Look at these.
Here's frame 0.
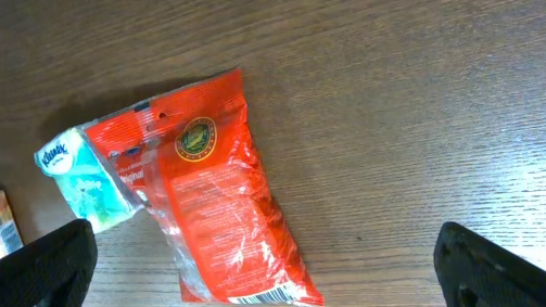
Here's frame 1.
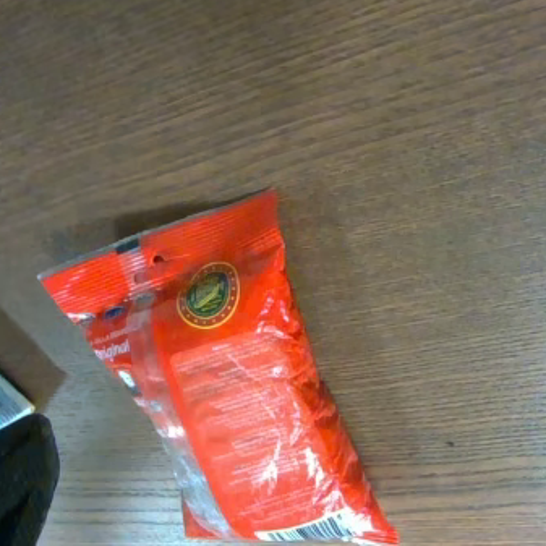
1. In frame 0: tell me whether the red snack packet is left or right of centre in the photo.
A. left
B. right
A
